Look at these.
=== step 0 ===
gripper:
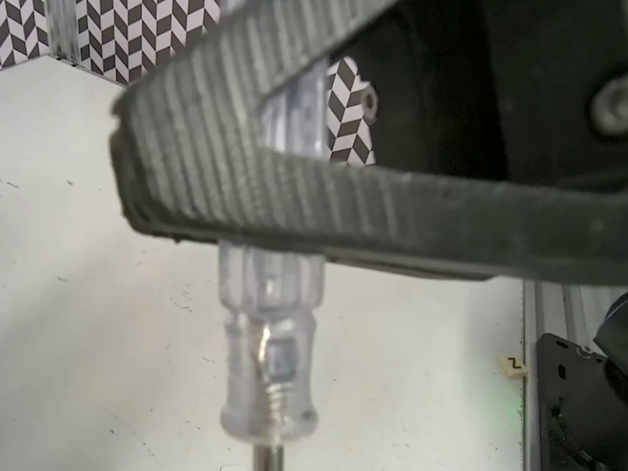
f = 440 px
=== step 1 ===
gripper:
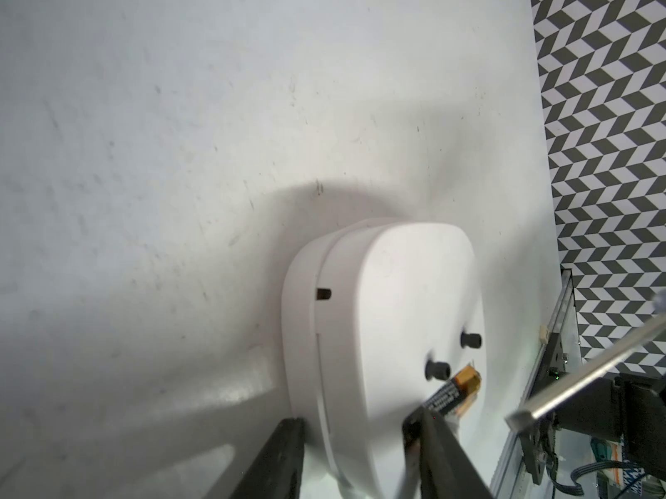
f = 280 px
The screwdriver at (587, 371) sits 4.3 inches from the camera.
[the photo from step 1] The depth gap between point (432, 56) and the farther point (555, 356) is 6.8 inches.
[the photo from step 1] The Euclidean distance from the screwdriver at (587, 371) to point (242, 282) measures 5.4 inches.
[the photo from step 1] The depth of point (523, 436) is 10.7 inches.
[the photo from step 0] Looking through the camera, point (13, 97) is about 20.0 inches away.
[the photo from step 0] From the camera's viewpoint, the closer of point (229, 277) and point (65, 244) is point (229, 277).
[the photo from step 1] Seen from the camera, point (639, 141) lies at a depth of 17.8 inches.
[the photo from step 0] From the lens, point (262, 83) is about 2.3 inches away.
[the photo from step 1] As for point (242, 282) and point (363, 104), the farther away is point (363, 104).
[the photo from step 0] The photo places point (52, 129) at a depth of 19.0 inches.
